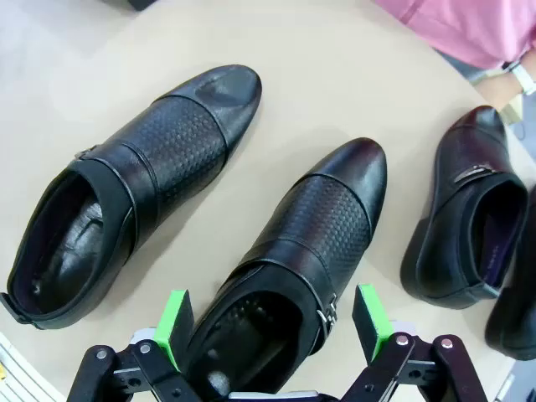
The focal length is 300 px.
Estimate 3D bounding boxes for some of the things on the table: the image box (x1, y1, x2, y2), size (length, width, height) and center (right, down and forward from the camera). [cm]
- black leather shoe: [185, 138, 387, 399], [22.8, 7.5, 10.1], [3.0, 3.7, 21.7] cm
- black leather shoe: [401, 106, 528, 308], [24.8, 7.5, 9.4], [20.7, -1.8, 25.6] cm

